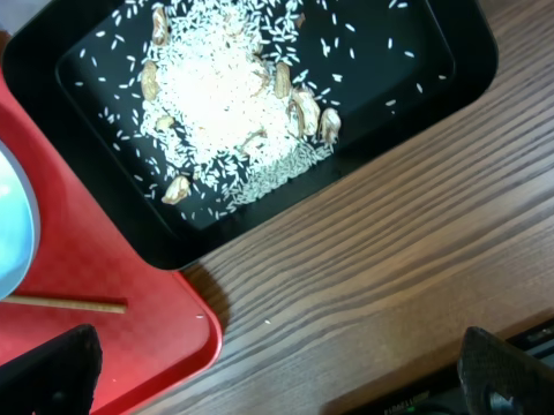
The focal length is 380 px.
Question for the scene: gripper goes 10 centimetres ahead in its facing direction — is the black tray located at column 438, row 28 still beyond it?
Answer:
Yes.
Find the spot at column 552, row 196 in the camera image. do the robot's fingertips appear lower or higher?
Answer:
Lower.
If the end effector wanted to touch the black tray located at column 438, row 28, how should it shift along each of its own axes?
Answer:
Right 103 millimetres, up 77 millimetres, forward 200 millimetres.
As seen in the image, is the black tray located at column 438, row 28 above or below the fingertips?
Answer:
Above.
